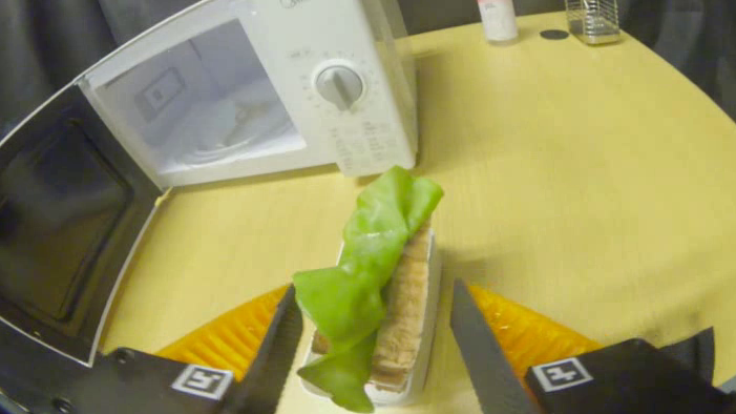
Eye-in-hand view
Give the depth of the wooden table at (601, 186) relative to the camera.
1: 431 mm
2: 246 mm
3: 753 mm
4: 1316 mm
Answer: 2
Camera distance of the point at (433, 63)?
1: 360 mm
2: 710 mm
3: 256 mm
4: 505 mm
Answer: 4
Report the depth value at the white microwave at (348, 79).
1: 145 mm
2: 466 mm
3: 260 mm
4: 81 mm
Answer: 3
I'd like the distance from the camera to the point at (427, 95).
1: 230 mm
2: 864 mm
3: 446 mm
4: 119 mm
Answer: 3
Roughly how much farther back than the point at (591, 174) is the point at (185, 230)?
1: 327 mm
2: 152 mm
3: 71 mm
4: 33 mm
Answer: 2
